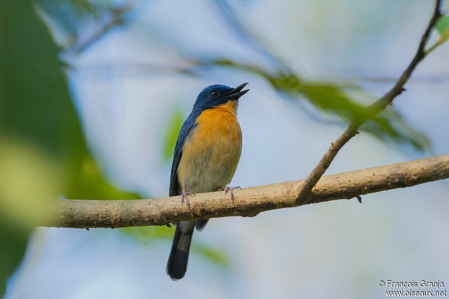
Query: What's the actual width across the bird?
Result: Maybe 4.1 centimetres.
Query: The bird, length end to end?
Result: around 13.0 centimetres
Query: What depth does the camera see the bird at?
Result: Approximately 43.1 centimetres.
